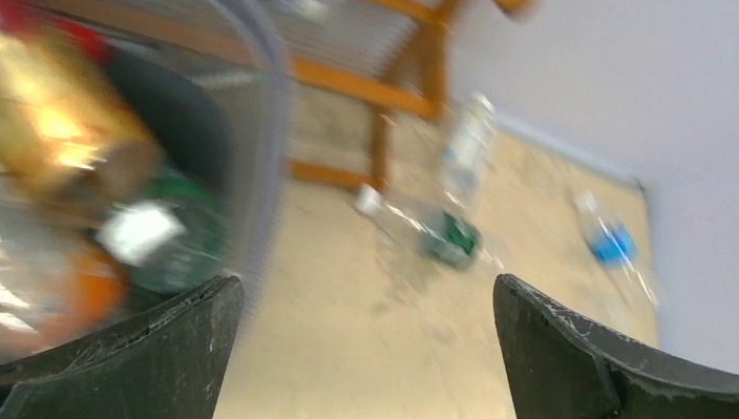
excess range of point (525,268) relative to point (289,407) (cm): 20.6
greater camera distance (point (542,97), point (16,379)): point (542,97)
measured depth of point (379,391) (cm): 53.7
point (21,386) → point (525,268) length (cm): 69.8
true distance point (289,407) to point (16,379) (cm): 46.1
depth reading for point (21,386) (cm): 6.2
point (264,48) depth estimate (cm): 26.7
